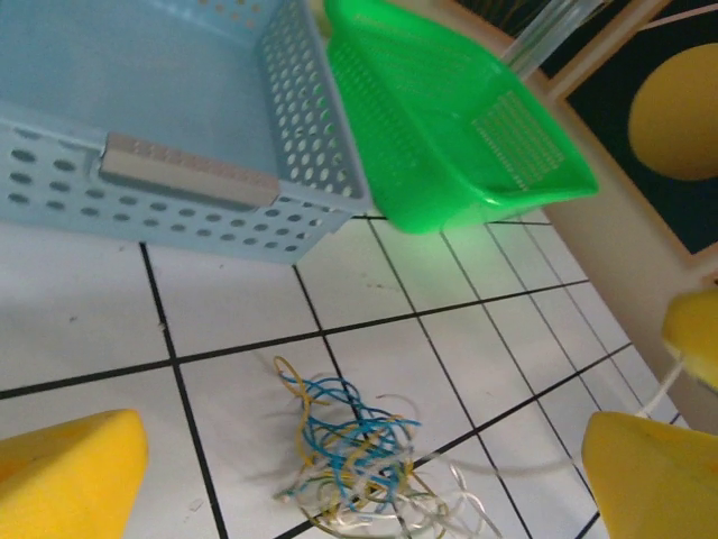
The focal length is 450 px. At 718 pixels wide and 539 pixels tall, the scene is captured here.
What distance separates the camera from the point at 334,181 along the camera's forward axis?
0.965 ft

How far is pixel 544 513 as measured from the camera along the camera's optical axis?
1.070ft

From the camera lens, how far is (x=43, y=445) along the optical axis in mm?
74

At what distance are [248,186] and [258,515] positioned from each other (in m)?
0.160

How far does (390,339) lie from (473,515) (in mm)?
129

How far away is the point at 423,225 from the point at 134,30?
11.36 inches

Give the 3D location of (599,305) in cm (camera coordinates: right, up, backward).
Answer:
(33.4, -4.7, -60.6)

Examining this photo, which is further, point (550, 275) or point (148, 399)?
point (550, 275)

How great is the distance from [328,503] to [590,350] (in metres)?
0.404

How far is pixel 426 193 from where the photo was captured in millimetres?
368

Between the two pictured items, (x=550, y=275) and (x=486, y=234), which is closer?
(x=486, y=234)

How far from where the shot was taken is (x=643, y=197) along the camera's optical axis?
644 mm

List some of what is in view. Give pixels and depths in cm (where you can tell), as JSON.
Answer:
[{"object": "green basket", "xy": [449, 135], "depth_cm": 61.9}, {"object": "cables", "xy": [353, 455]}, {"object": "blue basket", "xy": [168, 180], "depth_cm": 19.9}]

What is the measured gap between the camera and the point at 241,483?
0.218 meters

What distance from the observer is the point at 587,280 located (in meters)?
0.634

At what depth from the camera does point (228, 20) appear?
41.6 cm

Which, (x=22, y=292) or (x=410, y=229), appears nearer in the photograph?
(x=22, y=292)

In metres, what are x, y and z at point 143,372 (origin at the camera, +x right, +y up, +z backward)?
(-0.107, -0.050, -0.220)
